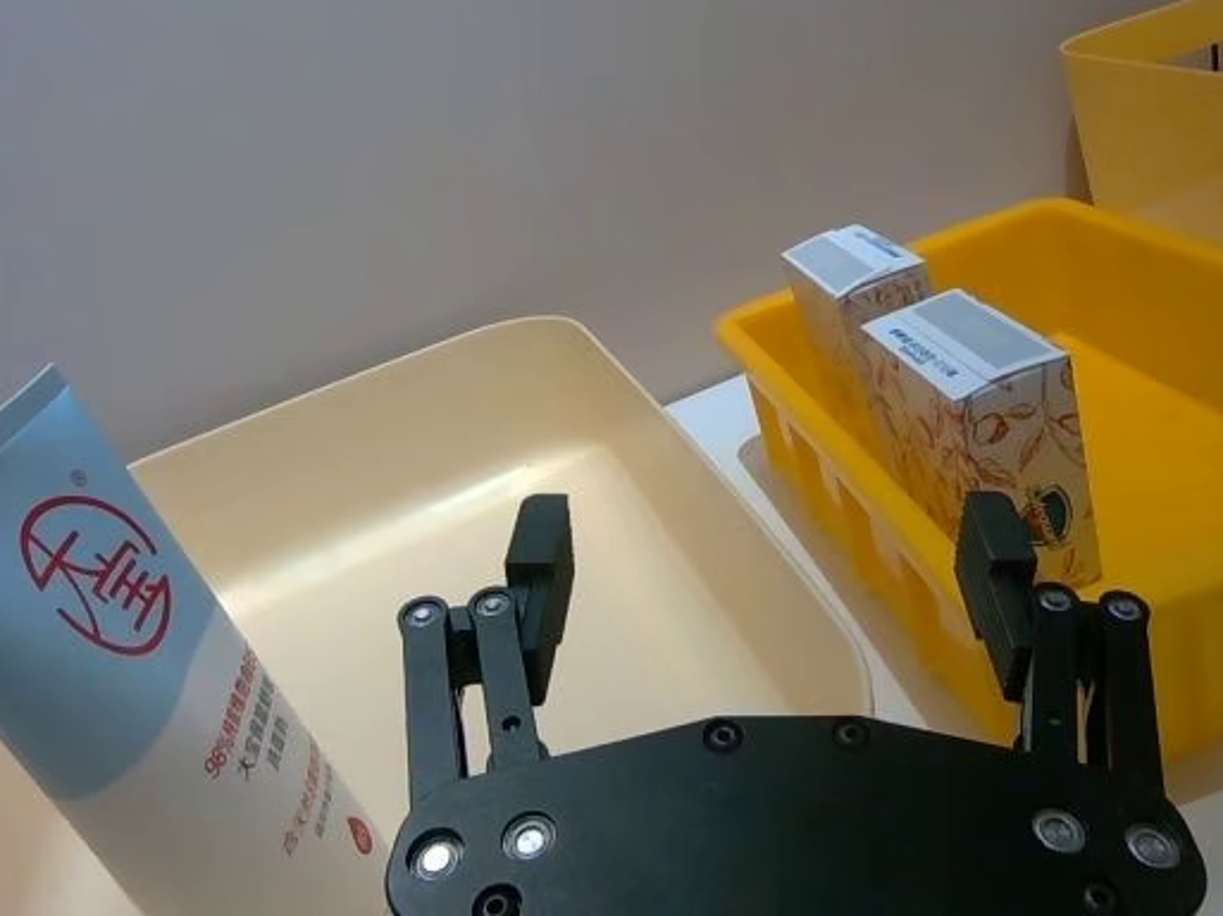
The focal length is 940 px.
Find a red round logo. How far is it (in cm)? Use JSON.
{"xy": [98, 576], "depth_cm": 19.5}
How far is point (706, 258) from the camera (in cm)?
50.4
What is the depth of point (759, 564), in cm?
27.0
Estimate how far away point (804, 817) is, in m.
0.116
